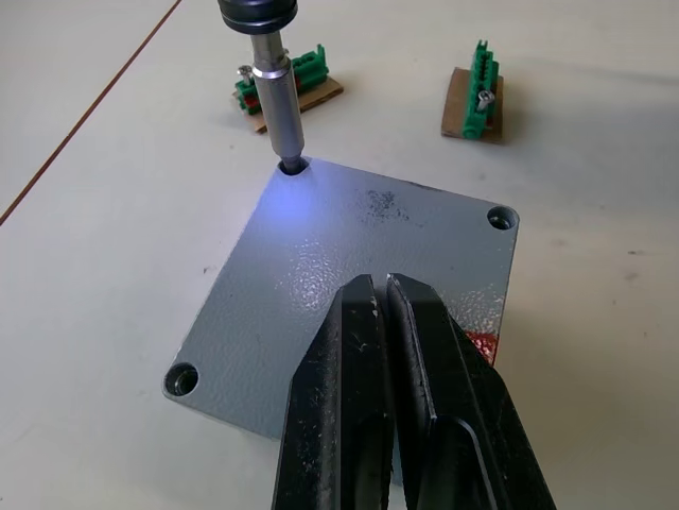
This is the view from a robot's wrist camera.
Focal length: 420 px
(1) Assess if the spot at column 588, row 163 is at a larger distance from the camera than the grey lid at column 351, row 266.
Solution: Yes
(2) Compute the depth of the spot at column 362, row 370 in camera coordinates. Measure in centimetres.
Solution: ~6.5 centimetres
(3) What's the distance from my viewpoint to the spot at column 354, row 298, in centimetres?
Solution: ~8.6 centimetres
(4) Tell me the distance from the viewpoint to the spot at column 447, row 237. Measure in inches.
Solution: ~4.4 inches
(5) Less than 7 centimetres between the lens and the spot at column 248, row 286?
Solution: No
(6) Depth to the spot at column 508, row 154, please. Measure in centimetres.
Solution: ~19.4 centimetres
